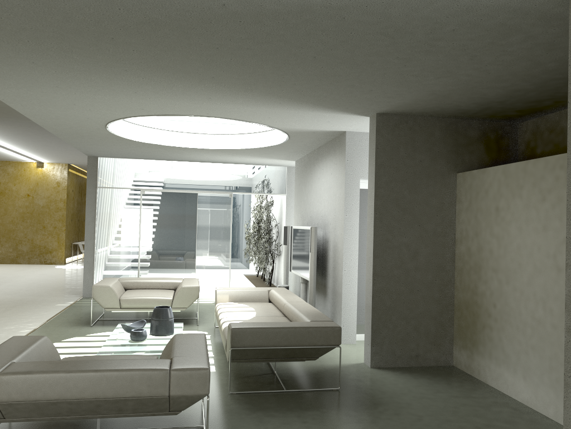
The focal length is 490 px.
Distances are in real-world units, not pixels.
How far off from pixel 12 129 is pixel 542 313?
1027 cm

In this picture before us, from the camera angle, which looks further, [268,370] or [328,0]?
[268,370]

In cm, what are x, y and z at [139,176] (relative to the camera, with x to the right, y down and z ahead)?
(-286, -75, 966)

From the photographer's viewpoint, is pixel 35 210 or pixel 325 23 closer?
pixel 325 23

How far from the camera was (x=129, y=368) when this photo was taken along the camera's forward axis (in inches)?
119

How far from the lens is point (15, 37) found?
11.0 ft

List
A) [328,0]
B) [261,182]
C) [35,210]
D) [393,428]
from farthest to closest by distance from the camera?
[35,210] → [261,182] → [393,428] → [328,0]

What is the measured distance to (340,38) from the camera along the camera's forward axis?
10.5ft

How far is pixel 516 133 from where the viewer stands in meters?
5.59

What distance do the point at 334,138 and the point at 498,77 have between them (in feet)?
10.0

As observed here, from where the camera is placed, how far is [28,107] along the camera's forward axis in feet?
17.9

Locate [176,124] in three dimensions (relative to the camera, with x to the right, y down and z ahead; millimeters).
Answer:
(-1665, -1375, 7552)

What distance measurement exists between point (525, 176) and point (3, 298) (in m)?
8.93

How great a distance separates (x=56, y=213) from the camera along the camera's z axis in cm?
1606

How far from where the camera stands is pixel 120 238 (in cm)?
958

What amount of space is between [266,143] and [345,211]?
6.72 ft

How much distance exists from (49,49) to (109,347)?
9.49ft

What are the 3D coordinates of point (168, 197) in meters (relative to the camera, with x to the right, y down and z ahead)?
(-2.31, -0.33, 9.72)

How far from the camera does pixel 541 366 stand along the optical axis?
405cm

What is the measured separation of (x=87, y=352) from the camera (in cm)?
552

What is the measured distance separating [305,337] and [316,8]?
280 cm

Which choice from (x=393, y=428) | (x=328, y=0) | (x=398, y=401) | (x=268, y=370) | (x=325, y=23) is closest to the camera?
(x=328, y=0)

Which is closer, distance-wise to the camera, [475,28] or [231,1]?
[231,1]
